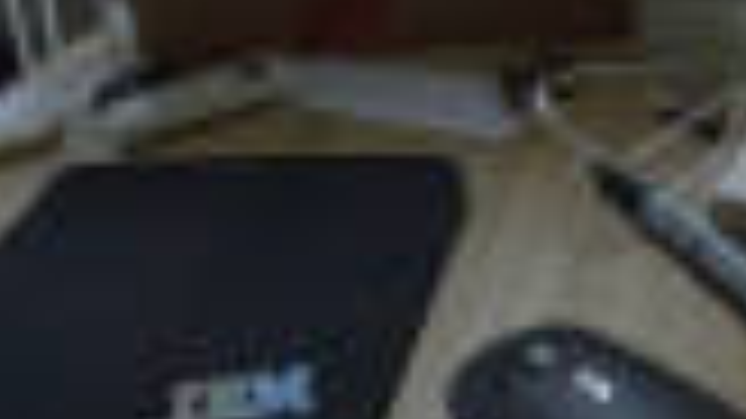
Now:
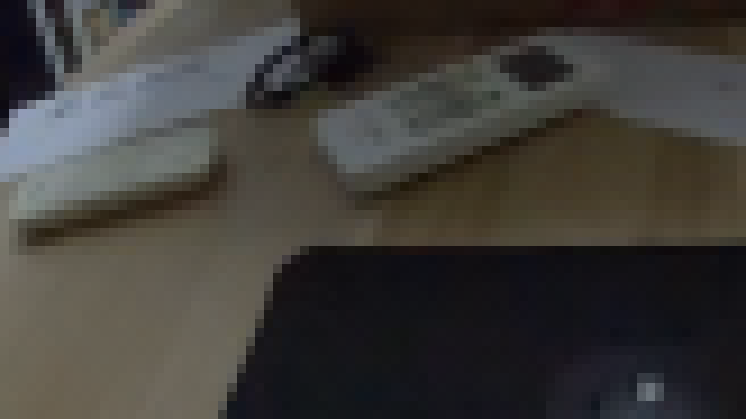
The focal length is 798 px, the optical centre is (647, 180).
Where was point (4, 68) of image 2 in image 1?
out of view
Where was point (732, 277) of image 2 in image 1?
[277, 177]
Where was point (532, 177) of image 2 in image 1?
[219, 136]
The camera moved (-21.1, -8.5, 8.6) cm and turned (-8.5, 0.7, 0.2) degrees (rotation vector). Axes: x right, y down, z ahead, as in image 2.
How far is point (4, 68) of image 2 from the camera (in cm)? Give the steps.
Same point in image 1: out of view, so can't triangulate
Depth ≈ 154.7 cm
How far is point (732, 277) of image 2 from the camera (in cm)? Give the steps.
Same point in image 1: (277, 177)
Lens distortion: too large to triangulate
Depth ≈ 26.3 cm
